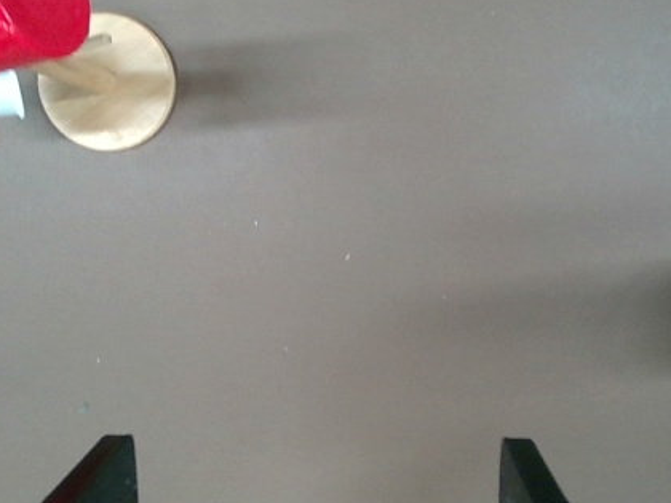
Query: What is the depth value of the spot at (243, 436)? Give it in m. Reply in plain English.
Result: From where the picture was taken, the spot at (243, 436) is about 0.624 metres away.
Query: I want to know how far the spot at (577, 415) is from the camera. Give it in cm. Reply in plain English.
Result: The spot at (577, 415) sits 61.6 centimetres from the camera.
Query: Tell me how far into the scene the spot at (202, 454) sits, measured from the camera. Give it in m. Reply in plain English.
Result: Along the camera's viewing axis, the spot at (202, 454) is 0.627 metres out.
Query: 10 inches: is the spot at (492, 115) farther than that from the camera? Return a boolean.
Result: True
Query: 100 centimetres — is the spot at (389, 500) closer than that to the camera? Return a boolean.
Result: True
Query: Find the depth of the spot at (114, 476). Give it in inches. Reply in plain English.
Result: The camera is separated from the spot at (114, 476) by 5.6 inches.
